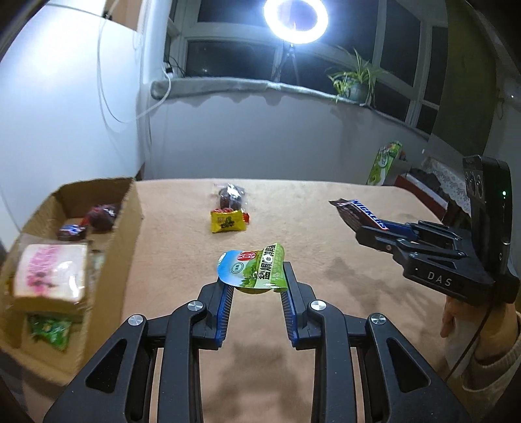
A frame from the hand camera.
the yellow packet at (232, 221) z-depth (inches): 11
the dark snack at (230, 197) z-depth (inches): 11
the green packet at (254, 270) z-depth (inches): 4
